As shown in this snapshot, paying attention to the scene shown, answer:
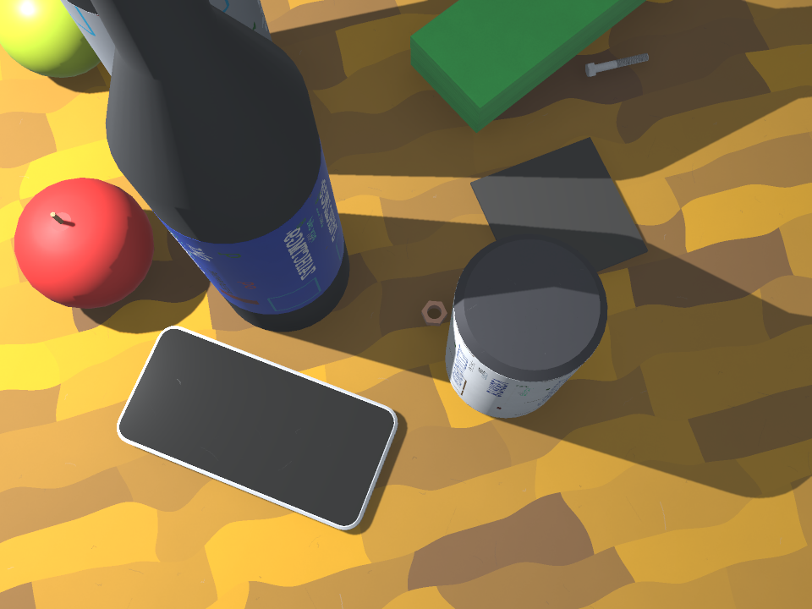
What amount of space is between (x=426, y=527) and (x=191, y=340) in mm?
167

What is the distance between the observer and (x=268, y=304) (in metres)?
0.42

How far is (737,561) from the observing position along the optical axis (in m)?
0.44

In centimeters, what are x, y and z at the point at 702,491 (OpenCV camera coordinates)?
(16.1, 10.2, 44.8)

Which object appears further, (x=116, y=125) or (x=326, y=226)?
(x=326, y=226)

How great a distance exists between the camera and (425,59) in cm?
49.4

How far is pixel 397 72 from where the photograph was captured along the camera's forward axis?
1.703 ft

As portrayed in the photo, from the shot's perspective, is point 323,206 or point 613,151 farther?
point 613,151

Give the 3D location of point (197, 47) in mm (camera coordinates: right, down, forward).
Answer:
(-62, -77, 246)

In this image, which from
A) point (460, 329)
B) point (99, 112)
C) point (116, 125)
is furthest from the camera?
point (99, 112)

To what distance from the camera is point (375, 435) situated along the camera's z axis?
450 millimetres

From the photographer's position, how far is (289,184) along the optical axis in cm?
31.0

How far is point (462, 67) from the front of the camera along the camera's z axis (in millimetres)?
483

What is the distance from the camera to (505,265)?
0.36 m

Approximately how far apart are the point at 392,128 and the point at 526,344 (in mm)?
214

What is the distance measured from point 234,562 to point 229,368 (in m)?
0.10
